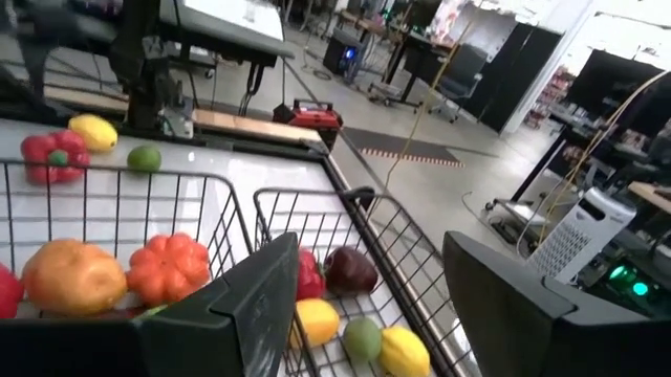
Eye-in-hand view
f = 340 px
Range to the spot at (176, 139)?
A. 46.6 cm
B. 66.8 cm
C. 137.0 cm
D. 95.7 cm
B
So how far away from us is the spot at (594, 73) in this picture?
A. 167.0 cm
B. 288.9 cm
B
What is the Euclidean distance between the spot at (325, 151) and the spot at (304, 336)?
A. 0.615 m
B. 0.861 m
A
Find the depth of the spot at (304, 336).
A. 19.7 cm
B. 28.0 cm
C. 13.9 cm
B
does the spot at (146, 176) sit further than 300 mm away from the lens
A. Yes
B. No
A
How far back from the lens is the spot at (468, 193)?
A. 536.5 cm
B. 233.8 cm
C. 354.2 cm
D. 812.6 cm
C
